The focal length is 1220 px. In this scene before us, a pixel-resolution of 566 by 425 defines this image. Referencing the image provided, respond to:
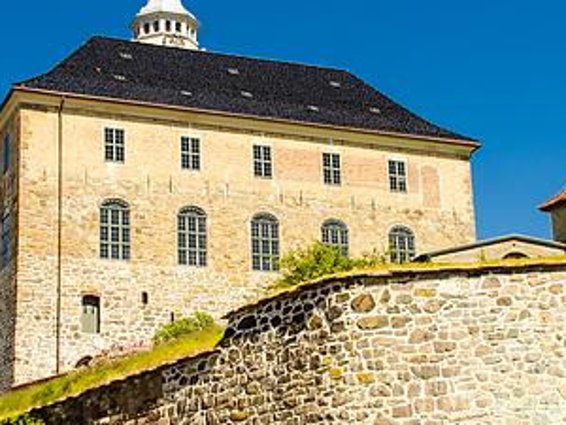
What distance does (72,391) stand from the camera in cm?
2350

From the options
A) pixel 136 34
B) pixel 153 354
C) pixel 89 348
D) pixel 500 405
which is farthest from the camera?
pixel 136 34

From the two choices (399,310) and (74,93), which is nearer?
(399,310)

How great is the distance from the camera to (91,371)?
81.5ft

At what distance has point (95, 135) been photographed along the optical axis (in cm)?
4019

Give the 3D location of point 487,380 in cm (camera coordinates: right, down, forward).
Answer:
(302, 248, 1805)

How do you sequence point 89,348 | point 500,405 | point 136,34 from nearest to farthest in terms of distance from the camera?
point 500,405 → point 89,348 → point 136,34

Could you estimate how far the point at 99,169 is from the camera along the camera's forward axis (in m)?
39.9

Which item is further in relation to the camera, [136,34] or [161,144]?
[136,34]

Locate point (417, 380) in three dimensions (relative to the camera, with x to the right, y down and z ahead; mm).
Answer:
(1999, 2488, 18097)

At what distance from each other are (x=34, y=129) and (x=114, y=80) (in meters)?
4.10

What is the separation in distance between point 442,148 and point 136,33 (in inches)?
1431

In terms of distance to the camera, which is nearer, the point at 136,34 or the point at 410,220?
the point at 410,220

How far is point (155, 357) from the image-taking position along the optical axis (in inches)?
889

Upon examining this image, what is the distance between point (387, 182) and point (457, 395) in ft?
87.1

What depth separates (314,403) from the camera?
18459 millimetres

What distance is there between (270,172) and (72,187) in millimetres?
7205

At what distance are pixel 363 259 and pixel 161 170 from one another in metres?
7.79

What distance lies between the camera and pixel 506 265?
18.7 meters

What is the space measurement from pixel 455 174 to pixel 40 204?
15.7 m

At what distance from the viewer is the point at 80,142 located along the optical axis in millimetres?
39911

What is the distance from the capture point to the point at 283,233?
42.1 metres

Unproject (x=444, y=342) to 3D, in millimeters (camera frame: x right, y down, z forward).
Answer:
(2411, 1945, 18251)
